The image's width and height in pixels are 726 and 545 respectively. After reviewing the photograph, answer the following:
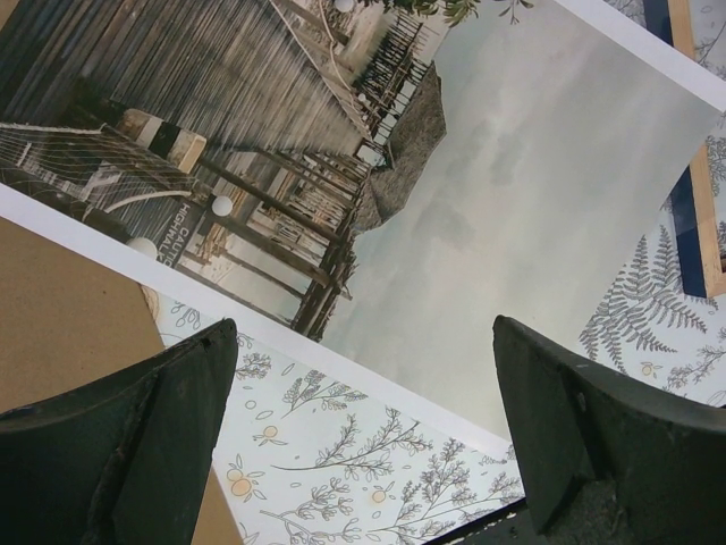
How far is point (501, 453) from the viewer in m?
0.320

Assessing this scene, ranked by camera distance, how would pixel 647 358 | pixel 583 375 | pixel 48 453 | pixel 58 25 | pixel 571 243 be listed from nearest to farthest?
1. pixel 48 453
2. pixel 583 375
3. pixel 58 25
4. pixel 571 243
5. pixel 647 358

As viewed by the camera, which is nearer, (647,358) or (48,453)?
(48,453)

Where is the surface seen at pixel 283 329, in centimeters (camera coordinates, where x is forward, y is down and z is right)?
(28.5, 3.6, -5.6)

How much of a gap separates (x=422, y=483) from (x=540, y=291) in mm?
159

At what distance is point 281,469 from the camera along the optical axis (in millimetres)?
294

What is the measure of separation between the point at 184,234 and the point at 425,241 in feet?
0.497

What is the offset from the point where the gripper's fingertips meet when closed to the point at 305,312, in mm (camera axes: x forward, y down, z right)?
(137, 5, -39)

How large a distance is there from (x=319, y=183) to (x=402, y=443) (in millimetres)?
184

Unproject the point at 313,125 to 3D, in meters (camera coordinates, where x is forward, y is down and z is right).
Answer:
(0.274, -0.092, -0.035)

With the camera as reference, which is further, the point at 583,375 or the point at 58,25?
the point at 58,25

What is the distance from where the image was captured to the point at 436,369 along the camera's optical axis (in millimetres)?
305

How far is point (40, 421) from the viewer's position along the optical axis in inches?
2.66

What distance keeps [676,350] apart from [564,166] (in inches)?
6.63

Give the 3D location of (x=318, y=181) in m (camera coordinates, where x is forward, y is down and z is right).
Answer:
(0.279, -0.058, -0.032)

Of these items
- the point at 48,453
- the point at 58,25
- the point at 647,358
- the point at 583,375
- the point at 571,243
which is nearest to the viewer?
the point at 48,453

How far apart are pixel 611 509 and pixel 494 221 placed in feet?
0.782

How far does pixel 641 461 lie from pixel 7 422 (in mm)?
100

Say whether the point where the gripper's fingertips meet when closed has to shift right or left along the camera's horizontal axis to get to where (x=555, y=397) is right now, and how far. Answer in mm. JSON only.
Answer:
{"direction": "right", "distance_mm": 45}

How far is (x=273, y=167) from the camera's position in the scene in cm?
27.3

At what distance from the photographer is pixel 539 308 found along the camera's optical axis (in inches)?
12.30

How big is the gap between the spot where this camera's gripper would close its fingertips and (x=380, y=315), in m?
0.145

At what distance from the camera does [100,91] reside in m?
0.252

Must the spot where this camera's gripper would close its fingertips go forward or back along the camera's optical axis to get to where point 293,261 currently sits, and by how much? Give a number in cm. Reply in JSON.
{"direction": "forward", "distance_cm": 13.2}

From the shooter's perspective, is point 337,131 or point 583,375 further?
point 337,131

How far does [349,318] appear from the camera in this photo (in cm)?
29.1

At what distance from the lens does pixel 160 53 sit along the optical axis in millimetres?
256
